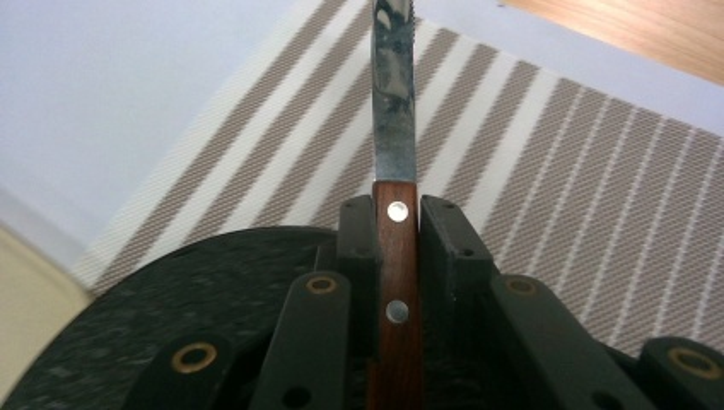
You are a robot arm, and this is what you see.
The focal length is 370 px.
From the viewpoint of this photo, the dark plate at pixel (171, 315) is 5 in away.
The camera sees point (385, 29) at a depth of 4 in.
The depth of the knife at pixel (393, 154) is 4 in.
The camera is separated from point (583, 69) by 8 in.
